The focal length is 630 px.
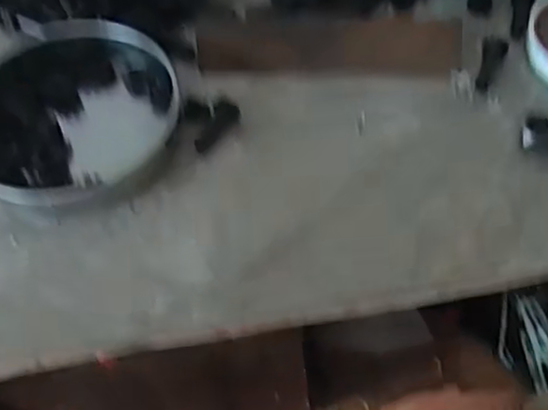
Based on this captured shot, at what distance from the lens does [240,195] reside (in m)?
0.414

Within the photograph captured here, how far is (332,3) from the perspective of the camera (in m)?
0.493

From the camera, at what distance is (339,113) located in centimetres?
44.5

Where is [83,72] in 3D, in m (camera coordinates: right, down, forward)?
(-0.134, -0.091, 0.483)

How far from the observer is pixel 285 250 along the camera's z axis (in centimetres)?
39.3

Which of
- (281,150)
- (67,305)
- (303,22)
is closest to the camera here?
(67,305)

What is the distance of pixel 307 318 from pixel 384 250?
64mm

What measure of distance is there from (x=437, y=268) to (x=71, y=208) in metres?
0.234

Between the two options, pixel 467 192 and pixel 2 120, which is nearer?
pixel 467 192

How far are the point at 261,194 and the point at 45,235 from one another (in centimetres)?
13.8

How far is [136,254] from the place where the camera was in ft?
1.303

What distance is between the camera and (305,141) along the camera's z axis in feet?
1.433

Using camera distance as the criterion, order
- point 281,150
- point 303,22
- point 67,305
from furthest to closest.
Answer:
point 303,22, point 281,150, point 67,305

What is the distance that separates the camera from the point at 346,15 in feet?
1.602

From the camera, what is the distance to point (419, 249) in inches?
15.10

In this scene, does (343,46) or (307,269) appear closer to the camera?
(307,269)

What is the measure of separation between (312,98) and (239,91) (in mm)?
51

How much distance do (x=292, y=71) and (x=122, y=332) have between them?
0.220 m

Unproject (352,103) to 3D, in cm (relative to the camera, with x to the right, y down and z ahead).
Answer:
(5.5, -6.7, 44.9)

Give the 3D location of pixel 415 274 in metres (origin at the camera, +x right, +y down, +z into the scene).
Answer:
(0.087, 0.043, 0.379)

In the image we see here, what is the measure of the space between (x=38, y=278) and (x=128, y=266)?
0.056 metres

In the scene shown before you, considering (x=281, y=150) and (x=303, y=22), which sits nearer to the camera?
(x=281, y=150)

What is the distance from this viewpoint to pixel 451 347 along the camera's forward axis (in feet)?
3.670
